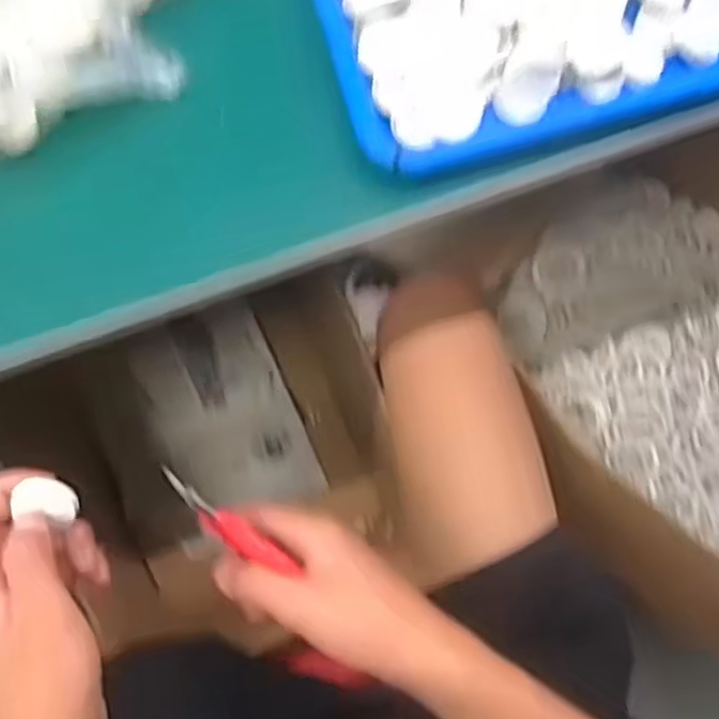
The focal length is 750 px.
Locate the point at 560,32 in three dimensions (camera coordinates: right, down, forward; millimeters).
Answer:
(110, -179, 425)

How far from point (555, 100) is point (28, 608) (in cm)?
37.5

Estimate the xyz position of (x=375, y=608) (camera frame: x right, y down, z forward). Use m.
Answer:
(0.008, 0.130, 0.388)

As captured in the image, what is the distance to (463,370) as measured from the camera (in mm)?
576

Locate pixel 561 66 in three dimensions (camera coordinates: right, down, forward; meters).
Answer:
(0.111, -0.160, 0.425)

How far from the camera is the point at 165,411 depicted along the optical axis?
1.048 meters

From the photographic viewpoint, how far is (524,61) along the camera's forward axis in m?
0.425

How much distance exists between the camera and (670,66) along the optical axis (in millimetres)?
437

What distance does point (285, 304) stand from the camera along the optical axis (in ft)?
3.352

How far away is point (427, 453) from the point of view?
58.4 cm

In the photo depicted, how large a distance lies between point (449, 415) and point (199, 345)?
599mm

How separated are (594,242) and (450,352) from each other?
1.327ft

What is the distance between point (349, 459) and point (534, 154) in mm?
663

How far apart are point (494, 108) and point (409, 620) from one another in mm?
281

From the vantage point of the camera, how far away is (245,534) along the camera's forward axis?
15.82 inches

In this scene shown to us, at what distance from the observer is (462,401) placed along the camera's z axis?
0.576 metres

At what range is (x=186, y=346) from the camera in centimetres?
109.1

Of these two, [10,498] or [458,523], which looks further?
[458,523]

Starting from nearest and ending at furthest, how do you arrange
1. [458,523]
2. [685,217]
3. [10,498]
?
1. [10,498]
2. [458,523]
3. [685,217]

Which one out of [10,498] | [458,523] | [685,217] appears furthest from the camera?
[685,217]

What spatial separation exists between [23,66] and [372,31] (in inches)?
7.43

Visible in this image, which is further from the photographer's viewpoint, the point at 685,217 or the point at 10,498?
the point at 685,217
